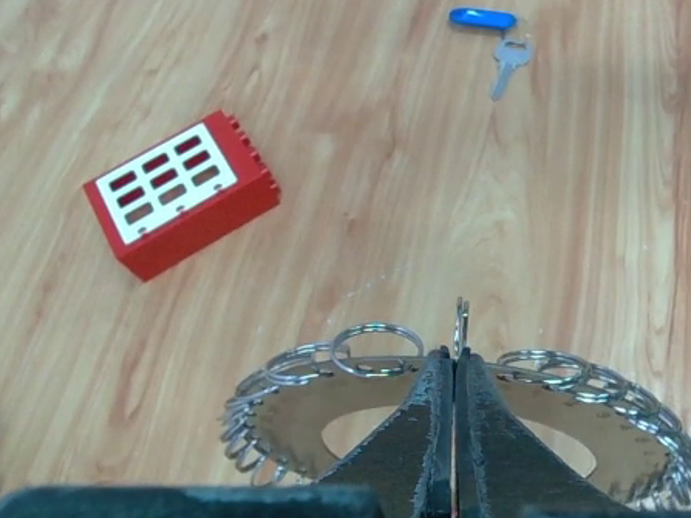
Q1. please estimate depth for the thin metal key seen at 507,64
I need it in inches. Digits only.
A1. 17.6

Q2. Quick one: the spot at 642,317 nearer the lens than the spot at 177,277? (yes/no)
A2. Yes

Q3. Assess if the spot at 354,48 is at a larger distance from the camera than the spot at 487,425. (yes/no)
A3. Yes

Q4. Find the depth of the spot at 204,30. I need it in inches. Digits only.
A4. 20.9

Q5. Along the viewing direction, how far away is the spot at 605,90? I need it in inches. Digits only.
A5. 16.5

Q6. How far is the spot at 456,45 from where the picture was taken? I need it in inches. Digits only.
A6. 18.4

